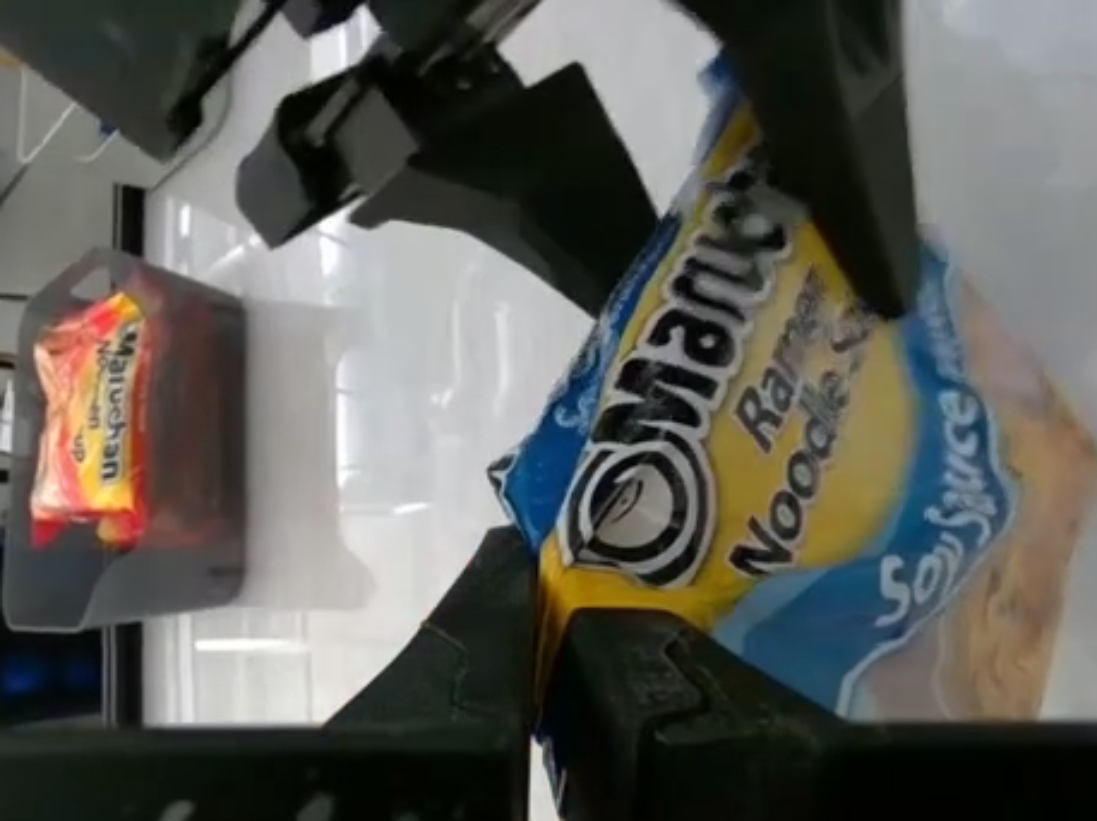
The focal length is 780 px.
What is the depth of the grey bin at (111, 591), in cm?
39.2
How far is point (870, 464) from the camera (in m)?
0.108
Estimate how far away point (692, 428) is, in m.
0.094
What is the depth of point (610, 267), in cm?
15.4
